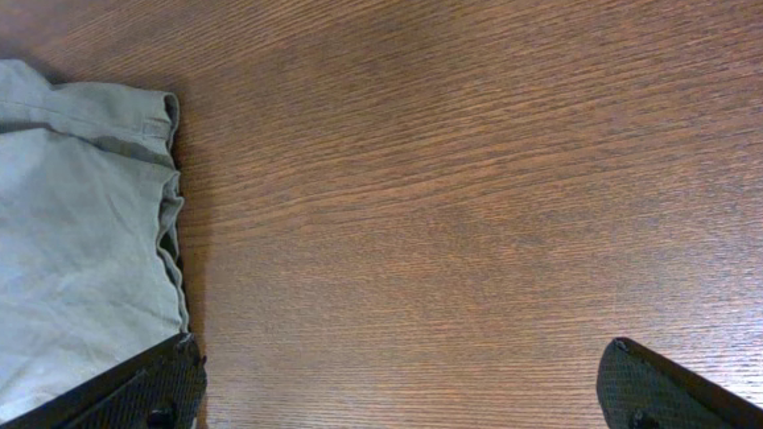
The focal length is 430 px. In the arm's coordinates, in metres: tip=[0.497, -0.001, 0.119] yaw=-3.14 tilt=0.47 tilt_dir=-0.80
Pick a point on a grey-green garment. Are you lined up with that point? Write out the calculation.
Grey-green garment: at (83, 302)
Spot straight below the gripper: (487, 248)
Error right in the image ~ -0.301 m
Error up in the image ~ -0.066 m
Image right, in the arm's axes = (cos(yaw), sin(yaw)) = (cos(-3.14), sin(-3.14)) = (-1.000, -0.002)
Image up, in the arm's axes = (-sin(yaw), cos(yaw)) = (0.002, -1.000)
Move = error right * image right + error up * image up = -0.301 * (-1.000, -0.002) + (-0.066) * (0.002, -1.000) = (0.301, 0.067) m
New position = tip + move = (0.497, -0.001) + (0.301, 0.067) = (0.798, 0.066) m
Distance to move = sqrt(0.301**2 + 0.067**2) = 0.308 m
Lined up (within 0.02 m)? 0.308 >= 0.02, so no
